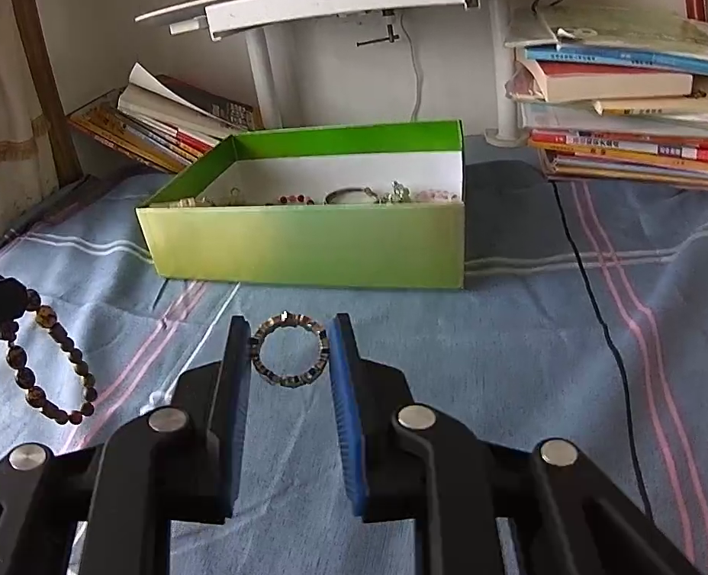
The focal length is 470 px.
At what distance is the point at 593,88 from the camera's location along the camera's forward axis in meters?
0.38

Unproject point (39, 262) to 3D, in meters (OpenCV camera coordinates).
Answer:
(-0.368, -0.017, 0.464)

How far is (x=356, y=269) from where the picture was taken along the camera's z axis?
0.36m

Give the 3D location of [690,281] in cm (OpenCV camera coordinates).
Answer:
(26.5, 0.8, 30.0)

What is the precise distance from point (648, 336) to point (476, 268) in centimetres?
15.6

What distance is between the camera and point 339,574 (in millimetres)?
190

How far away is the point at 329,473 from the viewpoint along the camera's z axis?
24.0 centimetres

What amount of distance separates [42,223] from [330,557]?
0.61m

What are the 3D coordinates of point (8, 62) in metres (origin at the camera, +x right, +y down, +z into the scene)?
(-0.447, -0.279, 0.434)

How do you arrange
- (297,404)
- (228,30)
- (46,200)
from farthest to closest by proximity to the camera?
(46,200) → (228,30) → (297,404)

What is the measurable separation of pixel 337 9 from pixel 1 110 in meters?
0.47

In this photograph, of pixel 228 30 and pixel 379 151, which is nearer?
pixel 228 30

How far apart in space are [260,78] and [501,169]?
1.205 ft

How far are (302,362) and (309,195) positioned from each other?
0.26 m

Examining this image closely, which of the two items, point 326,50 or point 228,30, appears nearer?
point 228,30

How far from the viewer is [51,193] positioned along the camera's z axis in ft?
1.92

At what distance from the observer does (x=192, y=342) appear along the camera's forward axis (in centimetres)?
34.0

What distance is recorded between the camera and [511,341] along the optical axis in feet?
1.00

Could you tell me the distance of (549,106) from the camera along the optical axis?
43.3cm

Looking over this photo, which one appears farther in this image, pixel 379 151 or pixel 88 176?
pixel 88 176

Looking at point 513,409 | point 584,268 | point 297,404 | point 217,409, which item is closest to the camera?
point 217,409

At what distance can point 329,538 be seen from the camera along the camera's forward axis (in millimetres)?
207

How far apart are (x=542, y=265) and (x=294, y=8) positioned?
1.026ft
